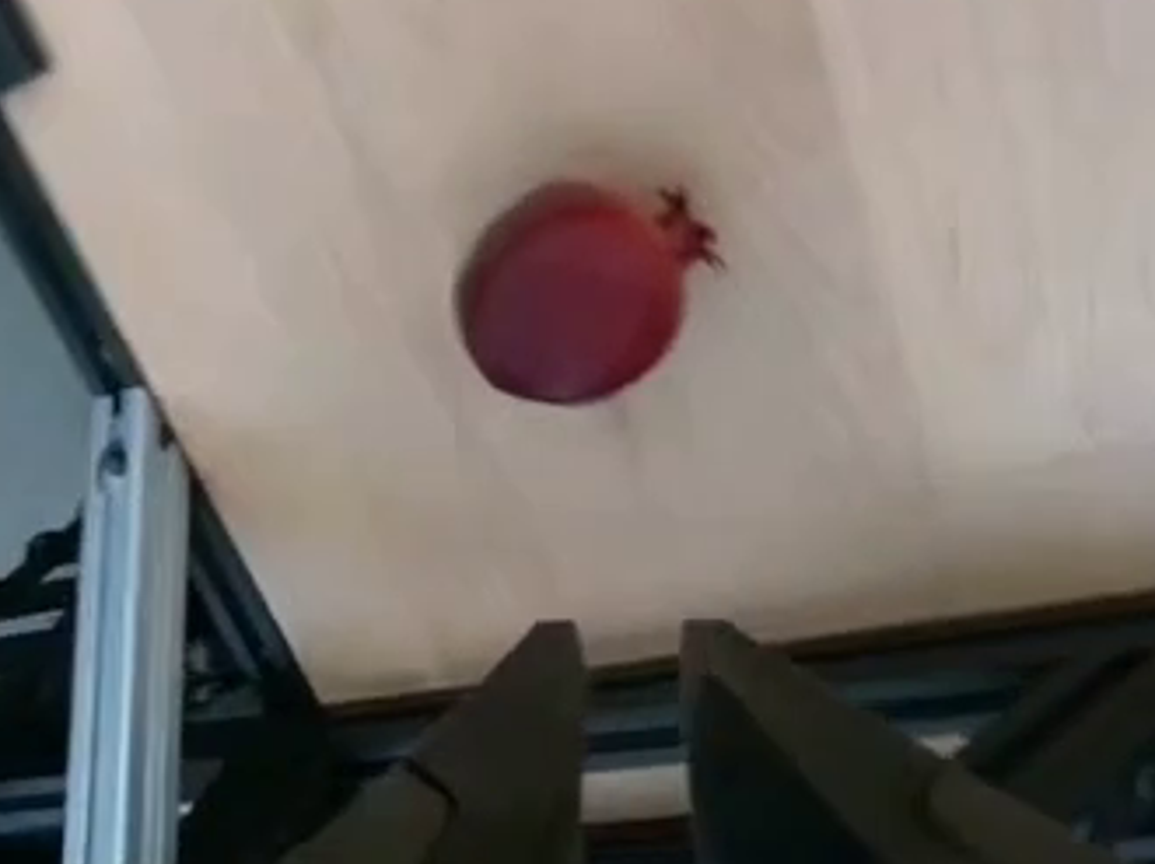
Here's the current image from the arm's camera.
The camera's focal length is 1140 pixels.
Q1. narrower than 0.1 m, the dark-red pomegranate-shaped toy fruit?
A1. yes

